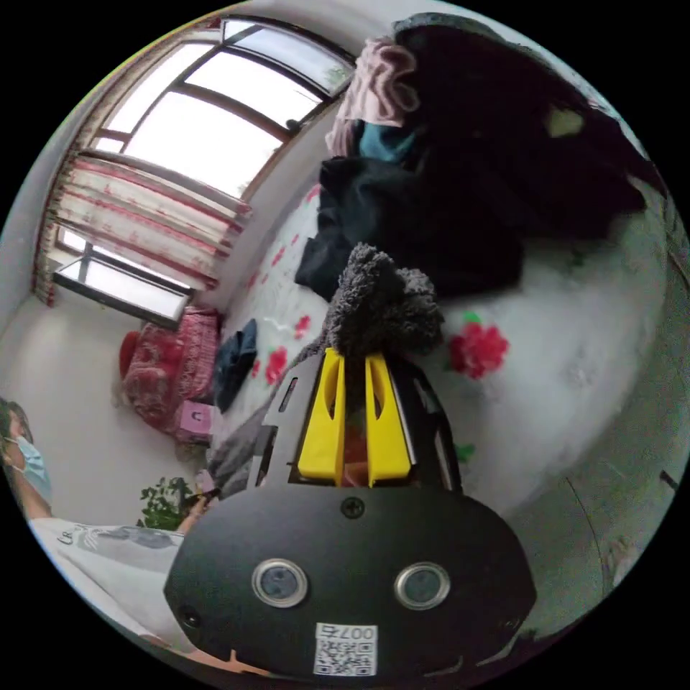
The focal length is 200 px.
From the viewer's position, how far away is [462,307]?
315 millimetres

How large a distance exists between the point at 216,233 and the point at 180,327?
97.1 cm

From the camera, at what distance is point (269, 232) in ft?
5.595

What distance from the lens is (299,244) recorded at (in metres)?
1.057

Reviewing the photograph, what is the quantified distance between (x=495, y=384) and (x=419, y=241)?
0.916ft

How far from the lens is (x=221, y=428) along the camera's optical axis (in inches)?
42.85

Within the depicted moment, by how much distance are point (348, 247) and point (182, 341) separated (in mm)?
1782

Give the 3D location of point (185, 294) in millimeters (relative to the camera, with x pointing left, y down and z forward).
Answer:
(1944, -702, 1890)

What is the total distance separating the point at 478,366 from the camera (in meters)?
0.272

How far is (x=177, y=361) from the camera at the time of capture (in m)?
1.324

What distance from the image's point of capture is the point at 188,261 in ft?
4.978

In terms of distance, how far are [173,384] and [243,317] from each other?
2.575 feet

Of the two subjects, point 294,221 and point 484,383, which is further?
point 294,221

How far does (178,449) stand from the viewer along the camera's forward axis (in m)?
1.316

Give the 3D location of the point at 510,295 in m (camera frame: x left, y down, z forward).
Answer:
(-0.261, -0.093, 0.257)

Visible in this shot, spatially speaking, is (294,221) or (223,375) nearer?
(223,375)

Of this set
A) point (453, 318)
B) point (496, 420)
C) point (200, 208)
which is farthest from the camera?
point (200, 208)

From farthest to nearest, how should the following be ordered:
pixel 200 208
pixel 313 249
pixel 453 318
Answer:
pixel 200 208 > pixel 313 249 > pixel 453 318

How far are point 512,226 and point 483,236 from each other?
2.26 inches

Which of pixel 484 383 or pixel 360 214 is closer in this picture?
pixel 484 383

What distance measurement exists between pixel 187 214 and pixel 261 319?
1.479 meters

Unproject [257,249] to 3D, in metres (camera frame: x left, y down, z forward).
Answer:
(0.922, -1.050, 1.785)

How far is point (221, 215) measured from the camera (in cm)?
138.7
